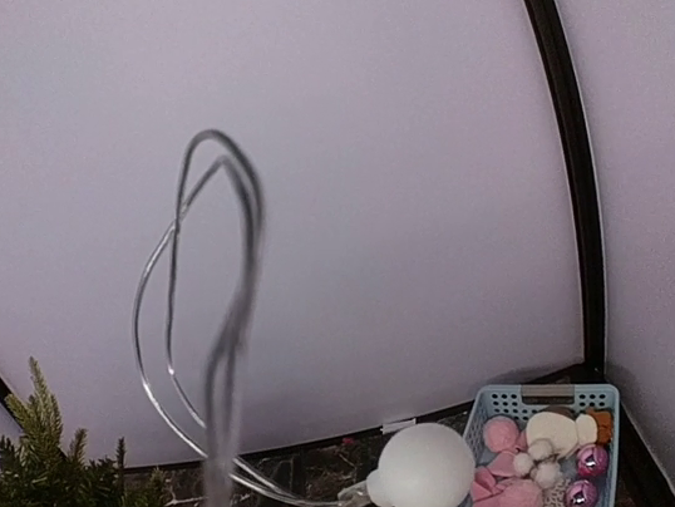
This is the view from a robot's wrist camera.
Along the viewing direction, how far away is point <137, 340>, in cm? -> 67.0 cm.
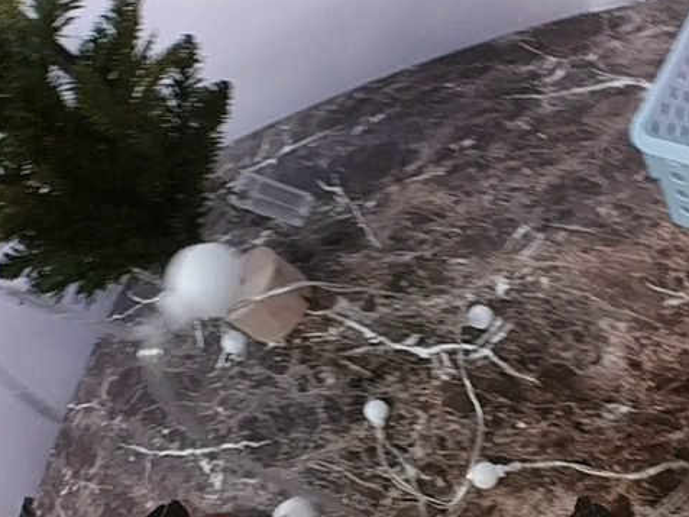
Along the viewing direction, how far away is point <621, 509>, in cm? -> 19.6 cm.
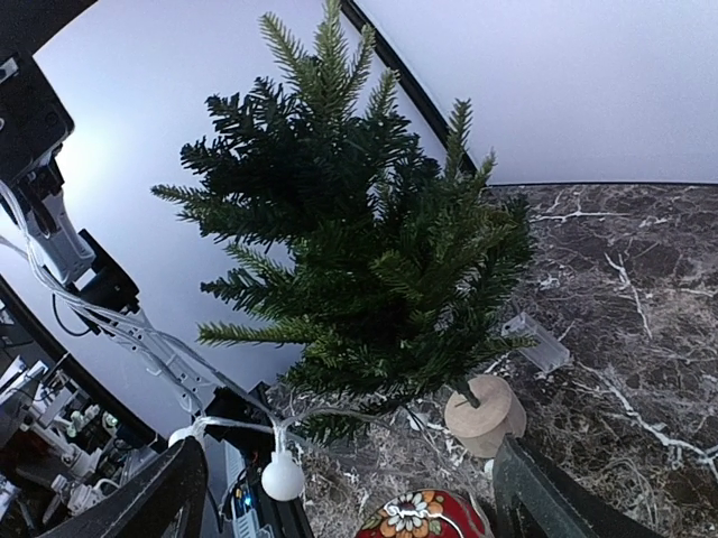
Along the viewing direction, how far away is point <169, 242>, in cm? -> 73.6 cm.
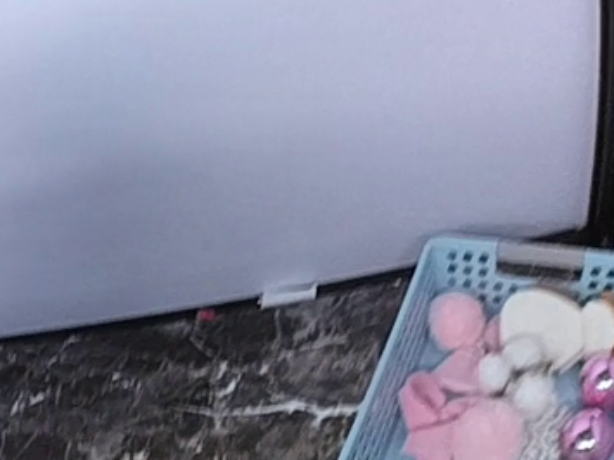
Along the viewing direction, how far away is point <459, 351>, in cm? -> 51.3 cm.
